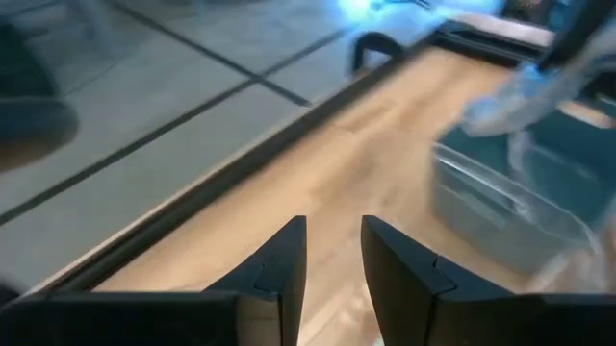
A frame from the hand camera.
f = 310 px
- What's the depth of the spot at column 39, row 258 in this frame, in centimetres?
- Approximately 132.7 centimetres
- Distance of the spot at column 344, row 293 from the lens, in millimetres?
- Approximately 280 millimetres
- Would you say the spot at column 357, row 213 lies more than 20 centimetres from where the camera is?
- Yep
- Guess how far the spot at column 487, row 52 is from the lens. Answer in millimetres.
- Approximately 527 millimetres
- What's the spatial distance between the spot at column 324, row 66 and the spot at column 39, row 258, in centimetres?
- Approximately 195.5 centimetres
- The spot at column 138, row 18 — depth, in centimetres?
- Approximately 308.4 centimetres
